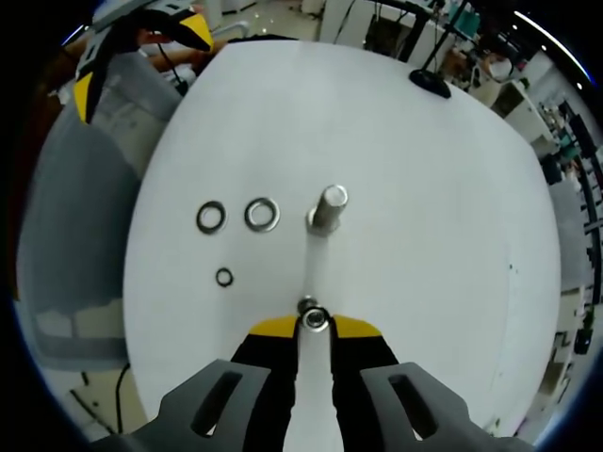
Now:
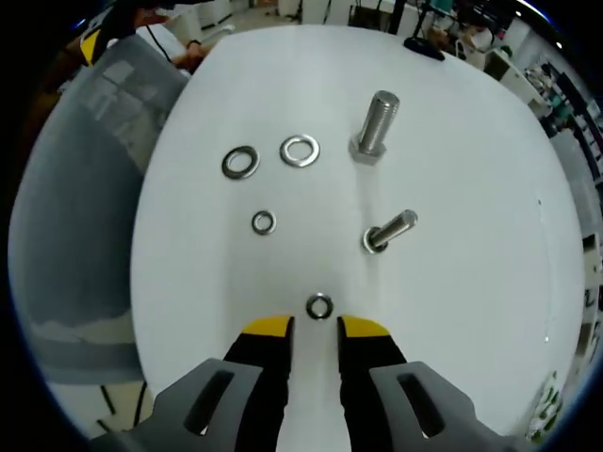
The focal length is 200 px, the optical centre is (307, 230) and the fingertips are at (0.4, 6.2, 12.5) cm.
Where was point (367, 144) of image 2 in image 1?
[320, 224]
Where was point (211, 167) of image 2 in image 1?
[189, 215]
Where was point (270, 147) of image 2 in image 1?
[238, 207]
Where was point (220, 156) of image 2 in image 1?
[196, 207]
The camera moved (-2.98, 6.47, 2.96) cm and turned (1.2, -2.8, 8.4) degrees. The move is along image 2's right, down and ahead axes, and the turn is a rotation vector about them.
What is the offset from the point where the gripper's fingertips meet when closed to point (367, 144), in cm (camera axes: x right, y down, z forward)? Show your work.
In image 1: (320, 224)
Lens distortion: too large to triangulate
Estimated depth ≈ 14.6 cm
Right of the camera ≈ 4.8 cm
Down from the camera ≈ -6.9 cm
From the fingertips = (right, down, depth) − fingertips = (4.8, -6.9, 14.6) − (0.4, 6.2, 12.5) = (4.4, -13.1, 2.1) cm
Between the fingers? no
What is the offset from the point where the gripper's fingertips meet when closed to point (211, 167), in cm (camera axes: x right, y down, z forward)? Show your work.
In image 1: (189, 215)
Lens distortion: too large to triangulate
Estimated depth ≈ 16.4 cm
Right of the camera ≈ -8.9 cm
Down from the camera ≈ -5.9 cm
From the fingertips = (right, down, depth) − fingertips = (-8.9, -5.9, 16.4) − (0.4, 6.2, 12.5) = (-9.3, -12.1, 3.9) cm
Between the fingers? no
